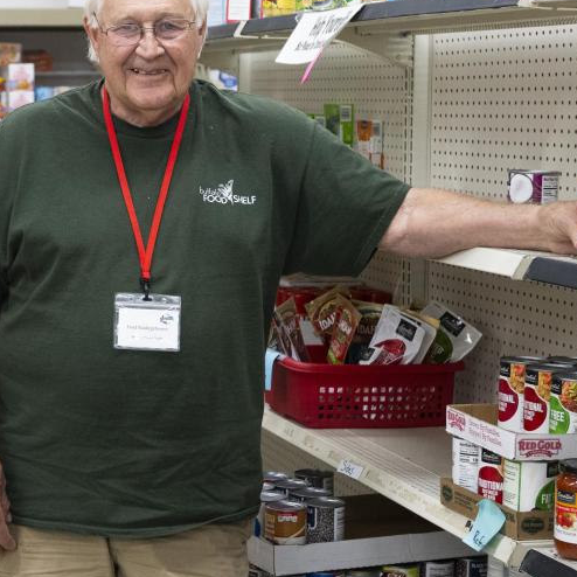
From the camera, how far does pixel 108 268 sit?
103 inches

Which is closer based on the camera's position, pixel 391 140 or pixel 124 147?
pixel 124 147

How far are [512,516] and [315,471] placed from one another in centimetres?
116

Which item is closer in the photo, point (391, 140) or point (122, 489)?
point (122, 489)

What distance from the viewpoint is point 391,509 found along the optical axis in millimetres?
3616

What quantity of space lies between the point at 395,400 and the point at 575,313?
21.6 inches

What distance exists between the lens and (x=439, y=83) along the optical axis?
3731mm

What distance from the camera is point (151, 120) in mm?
2702

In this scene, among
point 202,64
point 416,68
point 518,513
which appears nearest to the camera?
point 518,513

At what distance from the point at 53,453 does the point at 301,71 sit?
94.8 inches

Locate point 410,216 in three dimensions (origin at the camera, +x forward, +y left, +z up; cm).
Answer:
(281, -24, 14)

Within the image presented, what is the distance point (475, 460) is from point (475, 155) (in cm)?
108

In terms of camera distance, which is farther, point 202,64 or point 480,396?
point 202,64

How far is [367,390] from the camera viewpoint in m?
3.52

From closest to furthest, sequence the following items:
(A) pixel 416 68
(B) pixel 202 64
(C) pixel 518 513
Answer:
(C) pixel 518 513 < (A) pixel 416 68 < (B) pixel 202 64

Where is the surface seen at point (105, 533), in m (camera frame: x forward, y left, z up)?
(2.64, 0.34, -0.45)

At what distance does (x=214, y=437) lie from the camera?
2.68 metres

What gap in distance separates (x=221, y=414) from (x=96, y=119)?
609 millimetres

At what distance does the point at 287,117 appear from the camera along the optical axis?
282 centimetres

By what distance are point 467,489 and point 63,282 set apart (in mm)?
855

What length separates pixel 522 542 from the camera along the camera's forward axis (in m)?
2.54

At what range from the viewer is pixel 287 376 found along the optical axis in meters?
3.56

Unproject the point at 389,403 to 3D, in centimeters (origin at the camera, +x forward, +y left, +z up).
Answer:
(353, -25, -28)
